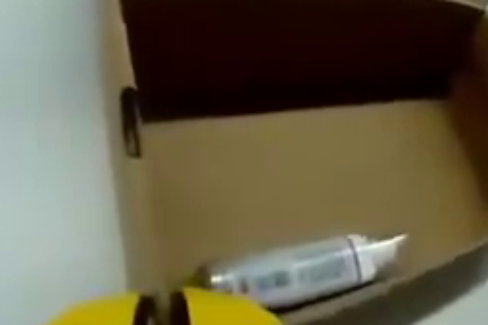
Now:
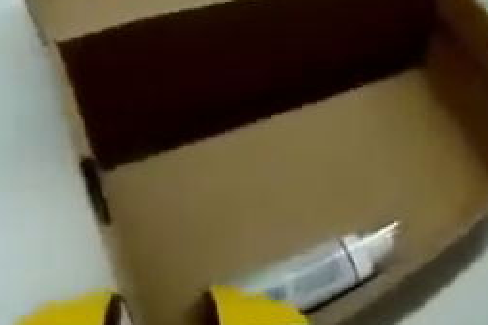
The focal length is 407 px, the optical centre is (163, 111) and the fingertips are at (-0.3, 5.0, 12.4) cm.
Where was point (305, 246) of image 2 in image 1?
[312, 240]
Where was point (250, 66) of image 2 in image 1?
[291, 54]
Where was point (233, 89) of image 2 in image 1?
[270, 73]
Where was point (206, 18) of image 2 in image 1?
out of view
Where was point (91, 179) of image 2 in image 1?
[127, 114]
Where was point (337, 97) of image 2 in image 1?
[363, 106]
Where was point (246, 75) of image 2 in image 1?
[285, 62]
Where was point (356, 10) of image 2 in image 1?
[398, 25]
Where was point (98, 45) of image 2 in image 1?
out of view
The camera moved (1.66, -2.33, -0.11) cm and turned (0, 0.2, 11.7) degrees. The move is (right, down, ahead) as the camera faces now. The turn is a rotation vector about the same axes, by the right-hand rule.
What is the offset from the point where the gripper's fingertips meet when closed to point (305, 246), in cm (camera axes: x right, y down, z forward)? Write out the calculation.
Same point in image 1: (312, 240)
Lens distortion: too large to triangulate
Depth by eye ~ 21.7 cm
Right of the camera ~ 8.3 cm
Down from the camera ~ 7.8 cm
Offset = (right, down, depth) - fingertips = (8.3, 7.8, 21.7) - (-0.3, 5.0, 12.4) = (8.6, 2.8, 9.3) cm
Between the fingers? no
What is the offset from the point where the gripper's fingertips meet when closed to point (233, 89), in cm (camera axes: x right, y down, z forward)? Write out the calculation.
Same point in image 1: (270, 73)
Lens distortion: small
Corrected for the turn = (270, 73) rotated by (0, -0.2, -11.7) degrees = (259, 52)
Shift in y = 52 - 89 = -37 px
Pixels from centre = 52 - 111 = -59 px
Depth = (focal length * move down - pixels from centre * move ahead) / shift = (407 * (-2.33) - (-59) * (-0.11)) / (-37) = (-948.31 - 6.49) / (-37) = -954.8 / (-37) = 25.8 cm
Right of the camera = (x - centre x) * depth / focal length = (233 - 163) * 25.8 / 407 = 4.4 cm
Down from the camera = (y - centre y) * depth / focal length = (89 - 111) * 25.8 / 407 = -1.4 cm
Offset = (right, down, depth) - fingertips = (4.4, -1.4, 25.8) - (-0.3, 5.0, 12.4) = (4.7, -6.4, 13.4) cm
Between the fingers? no
